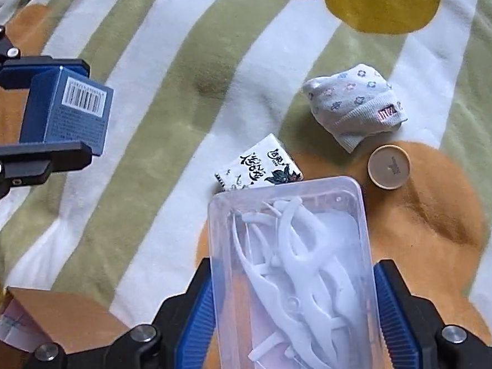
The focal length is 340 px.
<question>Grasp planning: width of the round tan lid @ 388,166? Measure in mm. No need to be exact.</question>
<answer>Best guess: 33 mm.</answer>
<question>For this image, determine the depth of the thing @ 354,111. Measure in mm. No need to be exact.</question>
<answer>About 266 mm.</answer>
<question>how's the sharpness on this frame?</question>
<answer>a bit soft and grainy</answer>
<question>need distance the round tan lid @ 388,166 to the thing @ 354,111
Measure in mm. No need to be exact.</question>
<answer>Roughly 52 mm in a straight line.</answer>
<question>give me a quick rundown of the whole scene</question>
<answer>A gripper with blue pads is at the bottom around a clear plastic box of white plastic pieces, over a striped green and white cloth with orange patches. A small patterned cloth bundle, a round tan piece and a white packet with black print lie nearby. On the left, black jaws hold a small blue box with a barcode, and an open brown box sits in the bottom left corner.</answer>
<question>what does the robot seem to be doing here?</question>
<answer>gripping a clear plastic box</answer>
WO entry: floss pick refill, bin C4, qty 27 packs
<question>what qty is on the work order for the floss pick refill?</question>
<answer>27 packs</answer>
